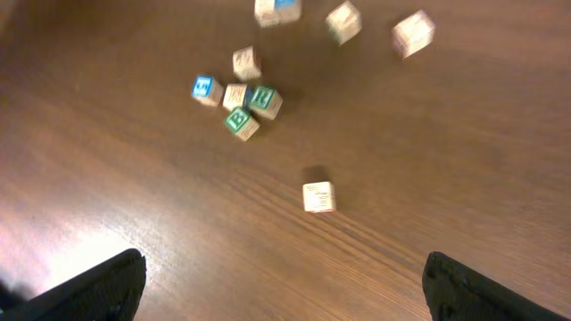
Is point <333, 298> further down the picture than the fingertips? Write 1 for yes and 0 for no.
1
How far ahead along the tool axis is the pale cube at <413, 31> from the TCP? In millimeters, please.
300
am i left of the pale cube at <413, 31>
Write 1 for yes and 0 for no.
1
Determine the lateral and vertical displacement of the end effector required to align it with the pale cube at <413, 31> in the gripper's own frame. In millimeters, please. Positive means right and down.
[151, -68]
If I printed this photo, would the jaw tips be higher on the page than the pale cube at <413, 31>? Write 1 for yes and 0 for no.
0
